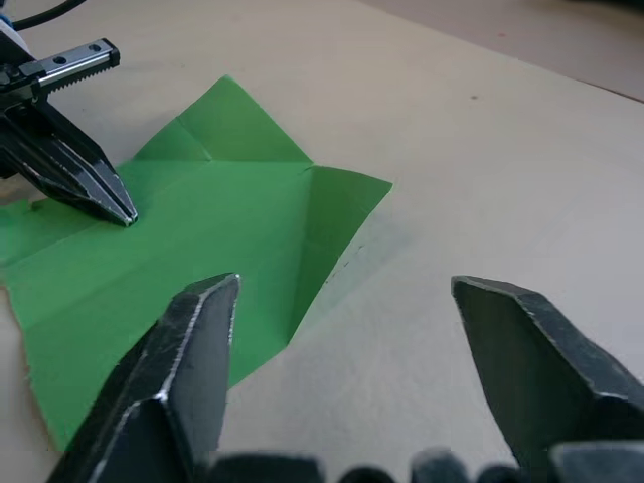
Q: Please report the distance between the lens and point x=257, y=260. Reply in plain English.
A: 16.9 cm or so.
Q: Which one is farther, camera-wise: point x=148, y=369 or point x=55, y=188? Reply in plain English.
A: Point x=55, y=188 is farther.
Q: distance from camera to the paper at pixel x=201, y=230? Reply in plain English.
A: Estimated at 18.3 cm.
